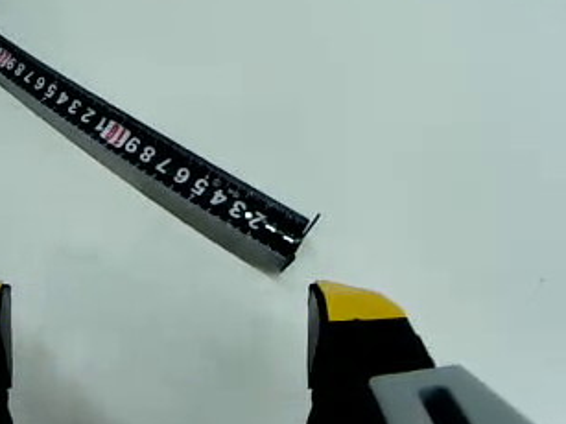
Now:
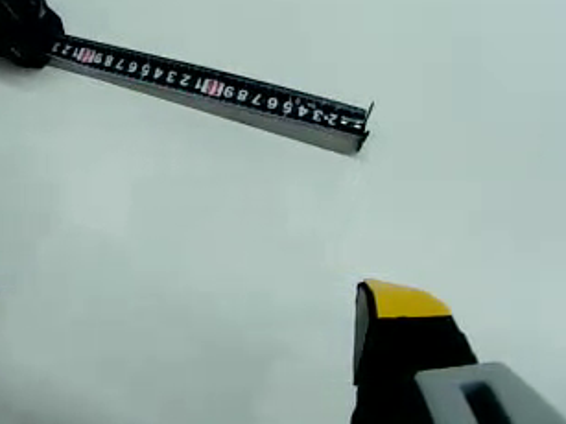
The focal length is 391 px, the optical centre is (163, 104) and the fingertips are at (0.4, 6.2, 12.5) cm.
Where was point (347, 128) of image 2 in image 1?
[272, 241]
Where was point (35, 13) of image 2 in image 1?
out of view
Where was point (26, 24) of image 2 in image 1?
out of view
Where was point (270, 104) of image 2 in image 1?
[178, 176]
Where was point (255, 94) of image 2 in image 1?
[163, 158]
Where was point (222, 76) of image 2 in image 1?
[129, 122]
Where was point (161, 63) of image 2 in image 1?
[68, 87]
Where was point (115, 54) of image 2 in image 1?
[27, 64]
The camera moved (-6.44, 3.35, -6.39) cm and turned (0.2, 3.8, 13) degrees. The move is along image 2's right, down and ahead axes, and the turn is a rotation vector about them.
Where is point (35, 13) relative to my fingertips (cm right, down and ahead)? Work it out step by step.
In image 1: out of view, so can't triangulate
Estimated depth ≈ 27.4 cm
Right of the camera ≈ -9.5 cm
Down from the camera ≈ -6.8 cm
From the fingertips = (right, down, depth) − fingertips = (-9.5, -6.8, 27.4) − (0.4, 6.2, 12.5) = (-9.9, -13.0, 14.9) cm
If I closed now, would that point be between the fingertips? no
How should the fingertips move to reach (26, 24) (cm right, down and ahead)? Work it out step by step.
In image 1: out of view, so can't triangulate
Estimated depth ≈ 27.2 cm
Right of the camera ≈ -10.1 cm
Down from the camera ≈ -5.9 cm
From the fingertips = (right, down, depth) − fingertips = (-10.1, -5.9, 27.2) − (0.4, 6.2, 12.5) = (-10.5, -12.1, 14.7) cm
If I closed now, would that point be between the fingertips? no
